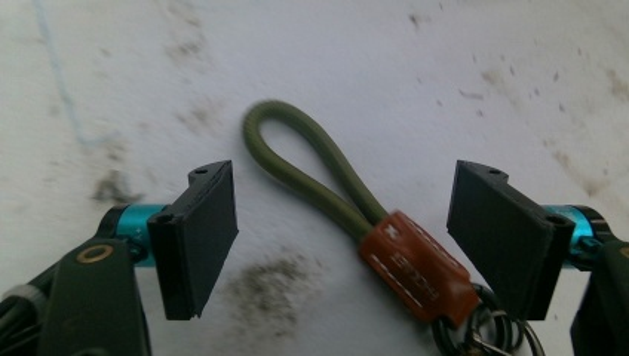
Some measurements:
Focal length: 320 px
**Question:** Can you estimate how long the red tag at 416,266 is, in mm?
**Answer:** I make the red tag at 416,266 about 38 millimetres.

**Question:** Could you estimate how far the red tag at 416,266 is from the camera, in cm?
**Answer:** It's roughly 10.2 centimetres from the lens.

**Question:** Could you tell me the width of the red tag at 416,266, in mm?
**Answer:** 20 millimetres wide.

